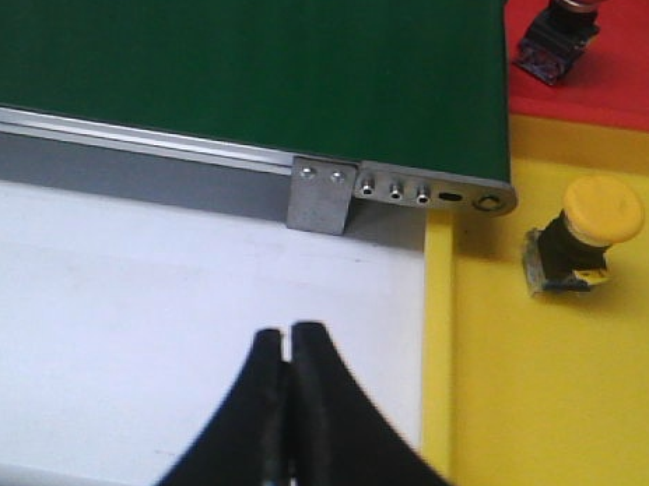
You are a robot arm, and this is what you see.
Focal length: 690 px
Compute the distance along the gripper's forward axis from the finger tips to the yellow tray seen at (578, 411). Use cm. 19.2 cm.
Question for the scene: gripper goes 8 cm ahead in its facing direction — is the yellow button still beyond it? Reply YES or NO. YES.
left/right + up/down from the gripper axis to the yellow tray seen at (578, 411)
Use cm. Right: 14.4 cm, then down: 15.5 cm.
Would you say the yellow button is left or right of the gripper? Right.
